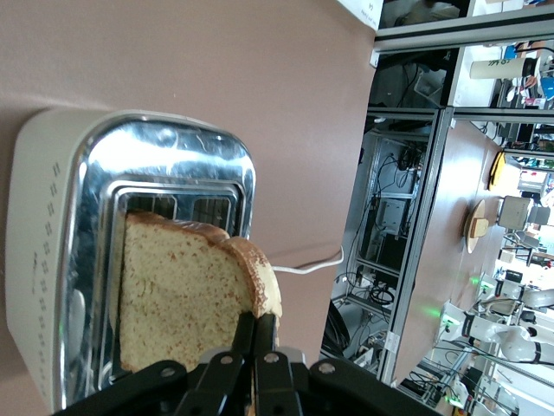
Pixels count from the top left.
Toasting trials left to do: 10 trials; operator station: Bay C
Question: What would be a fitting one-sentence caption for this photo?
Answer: A robot gripper holds a slice of bread at a toaster.

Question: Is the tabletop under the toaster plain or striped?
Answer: Plain

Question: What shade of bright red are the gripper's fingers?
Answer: They're black, not red.

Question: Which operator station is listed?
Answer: Bay C

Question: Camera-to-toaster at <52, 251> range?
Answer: 206 millimeters.

